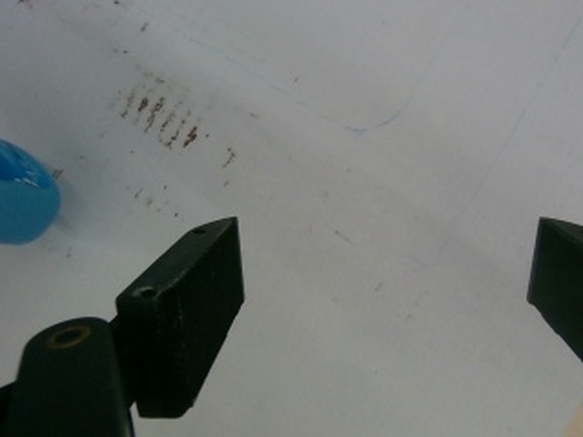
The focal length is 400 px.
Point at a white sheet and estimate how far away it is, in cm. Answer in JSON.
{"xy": [401, 117], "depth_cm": 27.0}
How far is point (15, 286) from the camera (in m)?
0.28
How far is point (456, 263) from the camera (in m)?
0.26
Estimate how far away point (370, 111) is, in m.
0.27
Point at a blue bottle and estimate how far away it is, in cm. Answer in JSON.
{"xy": [6, 190], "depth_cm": 20.9}
